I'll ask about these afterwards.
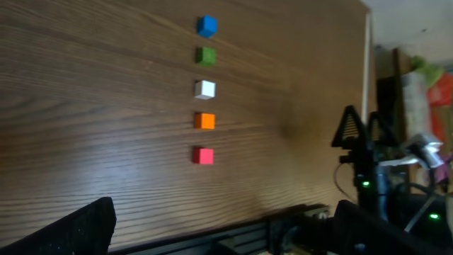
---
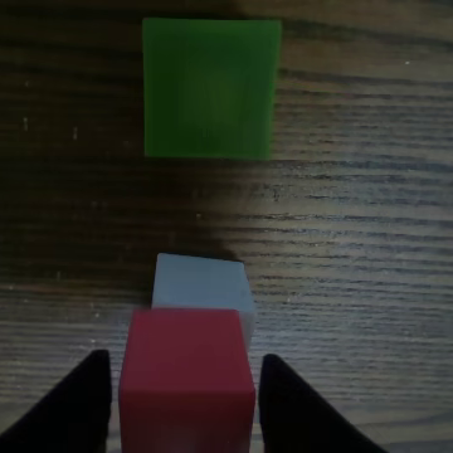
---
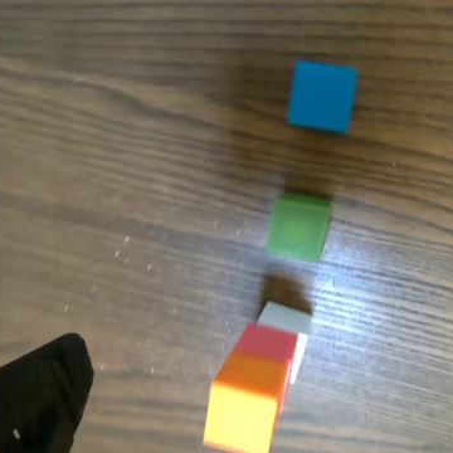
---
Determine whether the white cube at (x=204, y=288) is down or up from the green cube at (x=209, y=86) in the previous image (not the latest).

down

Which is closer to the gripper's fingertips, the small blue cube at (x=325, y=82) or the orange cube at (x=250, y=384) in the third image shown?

the orange cube

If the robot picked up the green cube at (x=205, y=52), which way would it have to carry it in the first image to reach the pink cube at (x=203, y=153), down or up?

down

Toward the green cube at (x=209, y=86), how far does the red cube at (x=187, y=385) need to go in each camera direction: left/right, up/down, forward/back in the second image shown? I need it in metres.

right by 0.004 meters / up by 0.055 meters / forward by 0.004 meters

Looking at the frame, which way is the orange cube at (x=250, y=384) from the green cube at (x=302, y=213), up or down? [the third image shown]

down

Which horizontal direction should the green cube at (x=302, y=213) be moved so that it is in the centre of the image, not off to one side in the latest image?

left

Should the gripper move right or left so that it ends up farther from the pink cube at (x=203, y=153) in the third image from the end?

right

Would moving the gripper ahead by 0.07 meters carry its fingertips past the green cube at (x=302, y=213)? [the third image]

no

